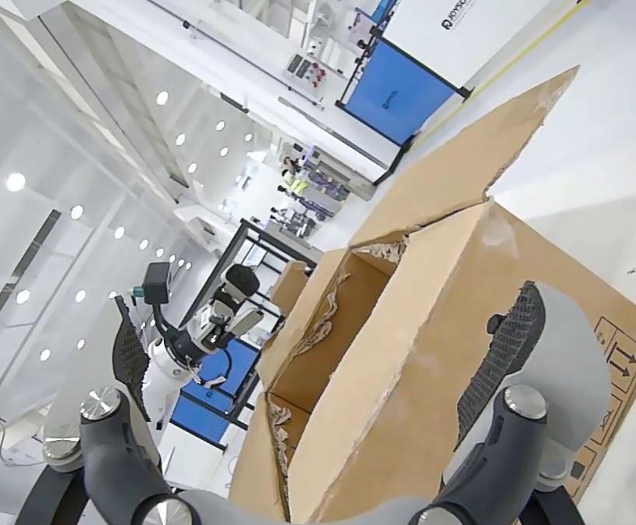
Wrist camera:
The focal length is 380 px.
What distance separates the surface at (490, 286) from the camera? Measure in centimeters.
roughly 21.7cm
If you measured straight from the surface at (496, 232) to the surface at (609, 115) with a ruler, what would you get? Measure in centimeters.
roughly 177.2cm
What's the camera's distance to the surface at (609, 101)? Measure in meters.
roughly 1.534m
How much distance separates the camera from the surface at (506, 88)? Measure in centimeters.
roughly 278.7cm
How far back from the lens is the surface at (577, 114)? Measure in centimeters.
roughly 172.9cm
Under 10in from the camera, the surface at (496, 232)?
yes
